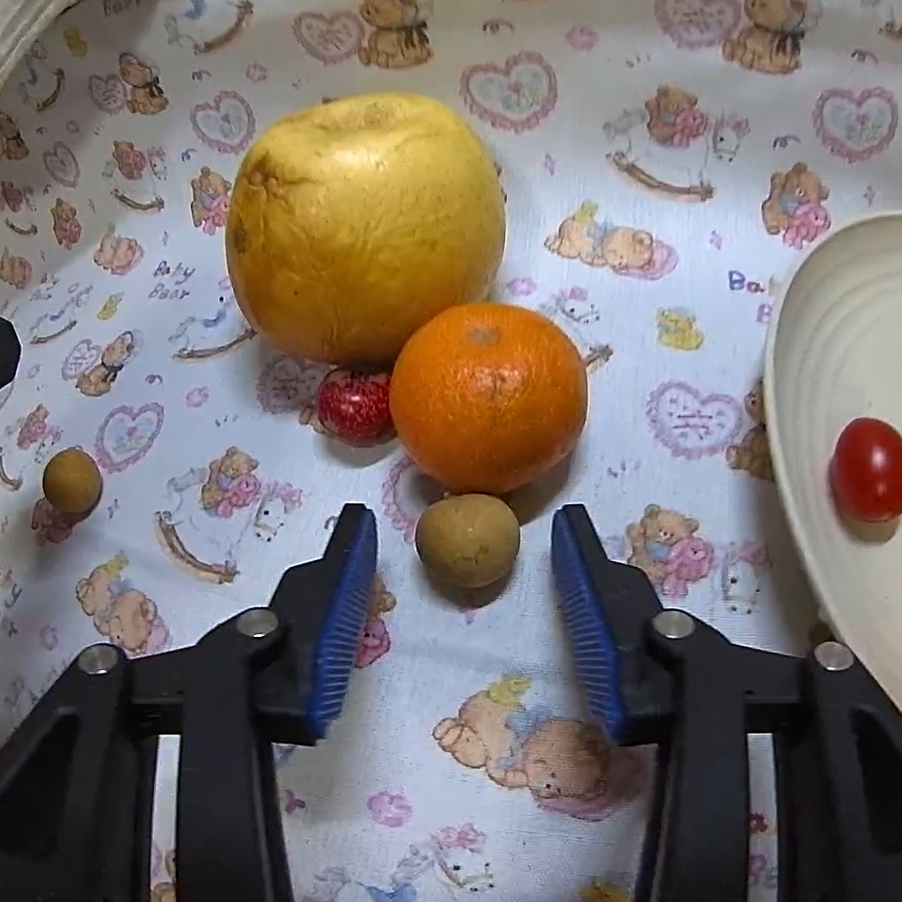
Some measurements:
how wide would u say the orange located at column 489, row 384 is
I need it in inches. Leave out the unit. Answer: 1.9
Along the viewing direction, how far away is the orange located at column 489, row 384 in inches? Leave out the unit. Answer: 4.9
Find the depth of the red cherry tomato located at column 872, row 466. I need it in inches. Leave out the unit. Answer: 4.2
